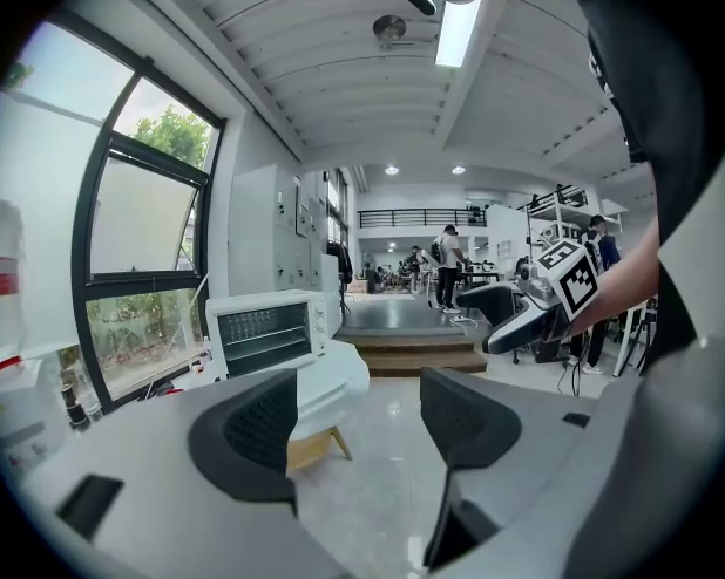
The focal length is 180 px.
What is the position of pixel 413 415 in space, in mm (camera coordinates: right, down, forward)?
(391, 982, 1195)

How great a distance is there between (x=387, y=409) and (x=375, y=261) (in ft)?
14.634

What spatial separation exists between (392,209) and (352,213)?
4.062 ft

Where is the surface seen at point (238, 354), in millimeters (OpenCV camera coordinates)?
(-414, 222, 512)

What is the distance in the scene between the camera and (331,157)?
2.201 m

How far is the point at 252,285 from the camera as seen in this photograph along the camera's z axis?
1.126 m

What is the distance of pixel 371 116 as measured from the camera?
1617 millimetres

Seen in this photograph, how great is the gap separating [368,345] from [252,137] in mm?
2525

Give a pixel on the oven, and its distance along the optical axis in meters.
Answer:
(265, 333), 0.585 meters

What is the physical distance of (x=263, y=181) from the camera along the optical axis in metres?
1.046

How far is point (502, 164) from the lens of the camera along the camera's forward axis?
184.6 centimetres

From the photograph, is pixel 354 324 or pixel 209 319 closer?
pixel 209 319

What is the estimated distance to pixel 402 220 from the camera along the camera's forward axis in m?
5.116

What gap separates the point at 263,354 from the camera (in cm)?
58.1

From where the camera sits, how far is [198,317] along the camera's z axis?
44.04 inches

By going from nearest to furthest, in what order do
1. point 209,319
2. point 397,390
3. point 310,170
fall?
point 209,319 → point 397,390 → point 310,170

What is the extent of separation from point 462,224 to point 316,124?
494.9 cm

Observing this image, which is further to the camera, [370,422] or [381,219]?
[381,219]
